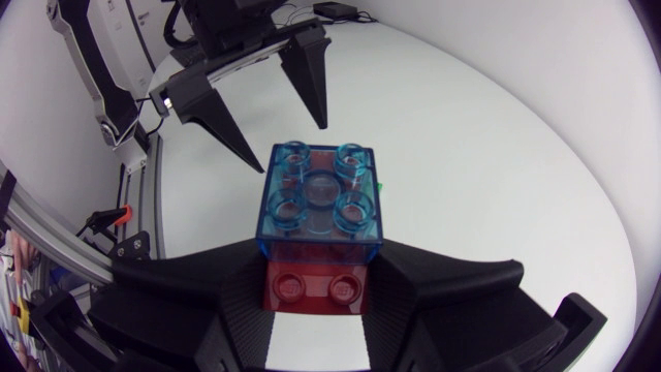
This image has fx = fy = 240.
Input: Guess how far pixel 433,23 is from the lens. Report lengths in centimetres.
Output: Around 63.0 cm
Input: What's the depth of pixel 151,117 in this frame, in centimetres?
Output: Around 53.9 cm
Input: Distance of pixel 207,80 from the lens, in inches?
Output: Around 5.4 in
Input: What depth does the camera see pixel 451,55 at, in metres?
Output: Around 0.630 m
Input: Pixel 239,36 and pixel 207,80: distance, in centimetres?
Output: Around 3.8 cm
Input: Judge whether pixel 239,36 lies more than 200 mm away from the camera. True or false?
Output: False
